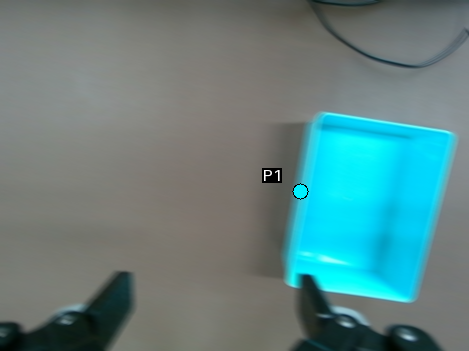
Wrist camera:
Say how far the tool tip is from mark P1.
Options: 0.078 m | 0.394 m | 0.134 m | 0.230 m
0.394 m
